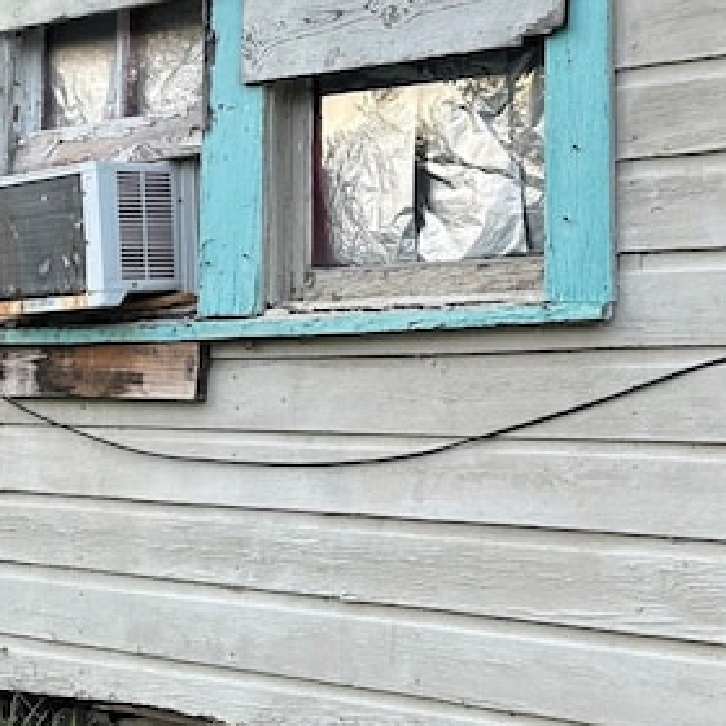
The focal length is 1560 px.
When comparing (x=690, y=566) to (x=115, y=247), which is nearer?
(x=690, y=566)

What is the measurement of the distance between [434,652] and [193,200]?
1334 mm

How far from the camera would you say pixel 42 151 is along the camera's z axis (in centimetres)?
443

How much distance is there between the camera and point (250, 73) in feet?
12.5

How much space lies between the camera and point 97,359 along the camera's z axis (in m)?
4.16

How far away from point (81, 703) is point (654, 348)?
196 cm

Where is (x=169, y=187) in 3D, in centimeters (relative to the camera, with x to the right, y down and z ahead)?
(-51, -46, 405)

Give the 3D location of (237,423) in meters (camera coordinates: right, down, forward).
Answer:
(-0.31, 0.15, 3.90)

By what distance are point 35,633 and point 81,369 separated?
2.45 feet

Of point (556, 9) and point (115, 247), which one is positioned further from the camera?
point (115, 247)

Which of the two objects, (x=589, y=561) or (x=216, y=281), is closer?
(x=589, y=561)

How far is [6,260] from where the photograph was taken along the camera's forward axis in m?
4.23

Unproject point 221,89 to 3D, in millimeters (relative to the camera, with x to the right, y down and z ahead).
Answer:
(-357, -693, 3900)

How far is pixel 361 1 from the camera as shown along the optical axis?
3.63 meters

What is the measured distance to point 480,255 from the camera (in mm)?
3585

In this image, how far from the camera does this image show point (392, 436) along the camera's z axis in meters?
3.60

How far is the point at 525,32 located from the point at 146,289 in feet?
4.00

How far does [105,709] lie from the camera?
13.8ft

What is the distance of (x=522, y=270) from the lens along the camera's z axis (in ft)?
11.4

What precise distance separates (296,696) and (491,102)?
146 cm

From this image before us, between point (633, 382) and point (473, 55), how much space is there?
0.86 meters
